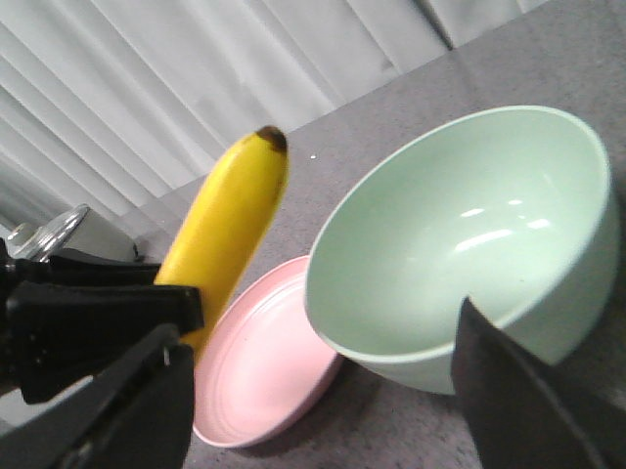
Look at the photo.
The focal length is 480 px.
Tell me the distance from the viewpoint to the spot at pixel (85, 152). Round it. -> Around 121 centimeters.
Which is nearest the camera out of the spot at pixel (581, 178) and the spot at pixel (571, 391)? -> The spot at pixel (571, 391).
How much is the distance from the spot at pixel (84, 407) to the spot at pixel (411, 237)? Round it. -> Around 33 centimeters.
